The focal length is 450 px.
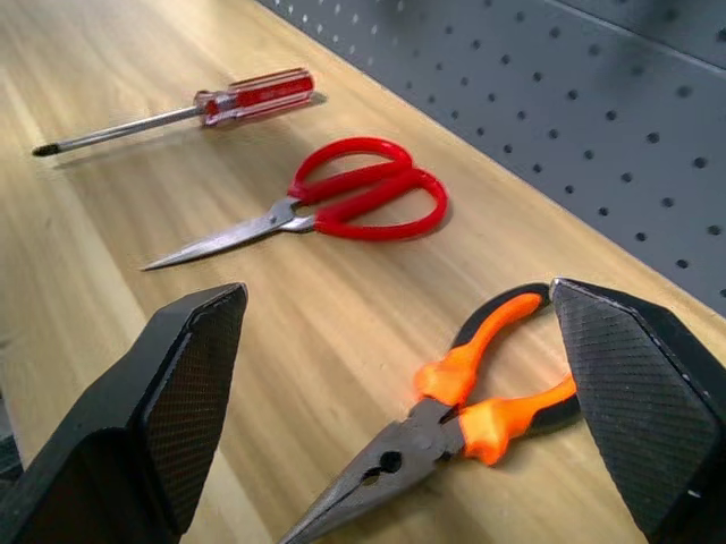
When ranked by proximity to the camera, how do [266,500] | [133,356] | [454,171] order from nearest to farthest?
1. [133,356]
2. [266,500]
3. [454,171]

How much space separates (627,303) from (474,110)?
25.7 centimetres

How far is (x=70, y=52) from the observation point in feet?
1.19

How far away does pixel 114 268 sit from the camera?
0.724ft

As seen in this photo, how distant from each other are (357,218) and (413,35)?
0.16m

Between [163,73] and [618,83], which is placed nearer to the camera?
[618,83]

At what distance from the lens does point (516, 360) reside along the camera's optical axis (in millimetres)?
206

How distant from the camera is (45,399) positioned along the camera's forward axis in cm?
16.8

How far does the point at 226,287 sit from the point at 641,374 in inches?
3.13

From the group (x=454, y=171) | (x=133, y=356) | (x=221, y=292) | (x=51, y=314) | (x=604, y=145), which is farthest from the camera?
(x=454, y=171)

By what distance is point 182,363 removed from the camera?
69 millimetres

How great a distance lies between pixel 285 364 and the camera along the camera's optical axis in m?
0.20

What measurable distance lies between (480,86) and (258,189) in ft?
0.53

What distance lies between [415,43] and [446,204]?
0.451ft

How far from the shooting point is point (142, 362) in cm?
6.7

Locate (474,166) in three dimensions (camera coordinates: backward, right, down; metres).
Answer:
(-0.306, 0.081, -0.072)

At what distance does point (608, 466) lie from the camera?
8.0 centimetres

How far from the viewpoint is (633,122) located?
0.23m

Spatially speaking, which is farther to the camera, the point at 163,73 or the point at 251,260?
the point at 163,73

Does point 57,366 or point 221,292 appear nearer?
point 221,292

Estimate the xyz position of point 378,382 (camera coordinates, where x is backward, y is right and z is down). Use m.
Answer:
(-0.194, 0.009, 0.048)

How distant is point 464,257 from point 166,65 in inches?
11.58

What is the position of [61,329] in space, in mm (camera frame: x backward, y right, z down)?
(-192, -128, 25)
